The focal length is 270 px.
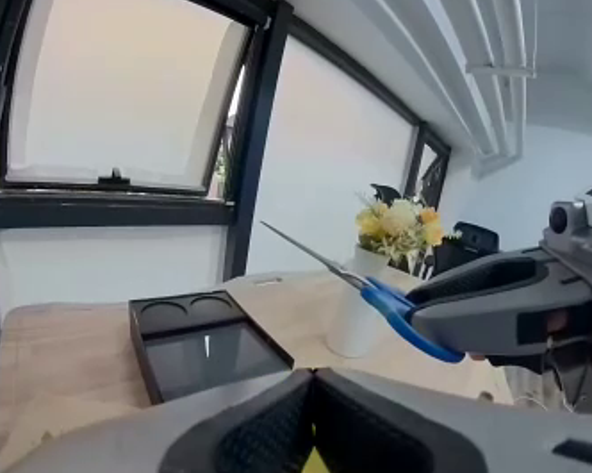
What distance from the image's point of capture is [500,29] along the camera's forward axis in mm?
905

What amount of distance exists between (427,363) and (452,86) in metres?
2.053

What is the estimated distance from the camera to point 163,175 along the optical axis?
1051mm

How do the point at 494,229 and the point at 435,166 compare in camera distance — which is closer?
the point at 435,166

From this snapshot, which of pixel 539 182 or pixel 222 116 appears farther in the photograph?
pixel 539 182

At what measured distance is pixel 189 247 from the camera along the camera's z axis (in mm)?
1040

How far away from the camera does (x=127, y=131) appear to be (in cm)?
88.6

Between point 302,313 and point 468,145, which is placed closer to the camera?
point 302,313

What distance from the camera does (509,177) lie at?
2.960 metres

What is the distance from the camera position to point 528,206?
280.1 cm

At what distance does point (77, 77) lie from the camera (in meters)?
0.690

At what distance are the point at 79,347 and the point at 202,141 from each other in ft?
3.059

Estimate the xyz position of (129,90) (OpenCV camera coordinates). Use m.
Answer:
(-0.606, -0.529, 0.827)

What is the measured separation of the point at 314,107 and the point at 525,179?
326.7cm

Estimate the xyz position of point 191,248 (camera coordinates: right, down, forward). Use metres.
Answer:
(-0.420, 0.050, 1.048)

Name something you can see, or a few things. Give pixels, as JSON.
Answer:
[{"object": "scissors", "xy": [362, 288]}]

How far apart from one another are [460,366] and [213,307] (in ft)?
1.939

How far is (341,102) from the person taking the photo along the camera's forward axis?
1.441 metres
